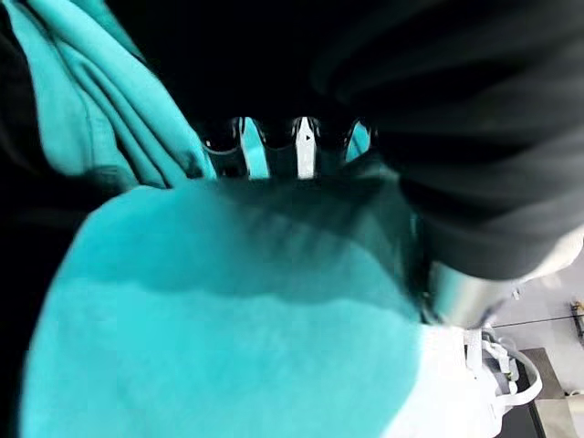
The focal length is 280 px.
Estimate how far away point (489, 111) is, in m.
0.05
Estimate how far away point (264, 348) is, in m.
0.08
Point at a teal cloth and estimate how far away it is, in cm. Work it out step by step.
Position in the image: (213, 309)
Edge pixels: (44, 307), (415, 307)
Span in pixels = 415 - 44 = 371 px
Actual span ~ 11.7 cm
Depth = focal length * actual span / span in pixels = 280 * 11.7 / 371 = 8.8 cm
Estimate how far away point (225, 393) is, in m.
0.07
